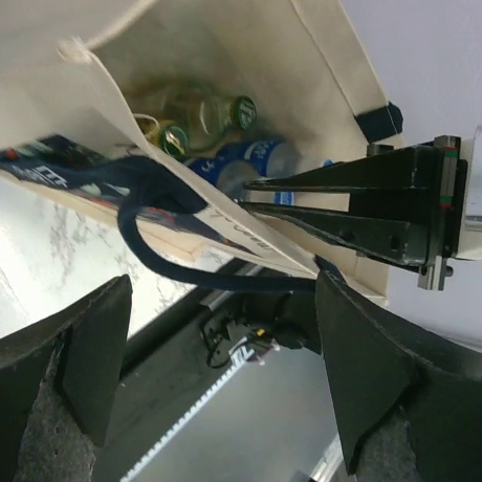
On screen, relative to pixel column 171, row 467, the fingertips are higher.
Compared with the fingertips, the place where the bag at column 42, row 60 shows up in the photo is higher.
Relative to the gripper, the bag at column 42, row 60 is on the left.
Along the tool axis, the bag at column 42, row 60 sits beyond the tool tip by 63 mm.
